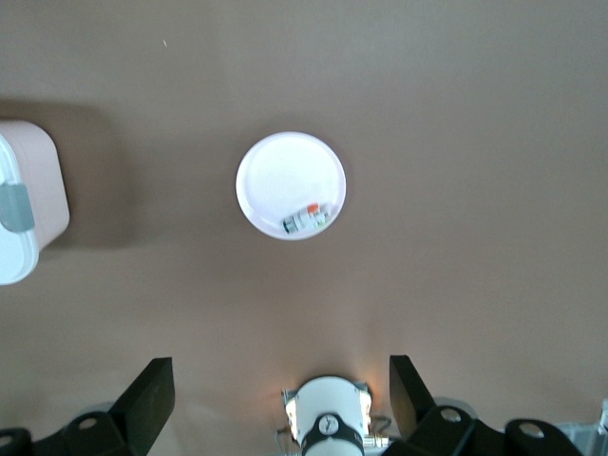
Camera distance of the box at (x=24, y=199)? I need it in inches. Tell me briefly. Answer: The range from the camera to the box at (x=24, y=199) is 18.9in.
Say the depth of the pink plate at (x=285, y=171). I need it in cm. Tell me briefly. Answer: The pink plate at (x=285, y=171) sits 62.1cm from the camera.
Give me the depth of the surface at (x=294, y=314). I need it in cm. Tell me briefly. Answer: The surface at (x=294, y=314) is at a depth of 72.9cm.
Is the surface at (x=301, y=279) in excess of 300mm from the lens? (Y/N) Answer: Y
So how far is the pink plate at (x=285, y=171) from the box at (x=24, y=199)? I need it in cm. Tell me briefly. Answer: The 3D distance between the pink plate at (x=285, y=171) and the box at (x=24, y=199) comes to 37.0cm.
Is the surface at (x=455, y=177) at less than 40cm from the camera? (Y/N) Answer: N
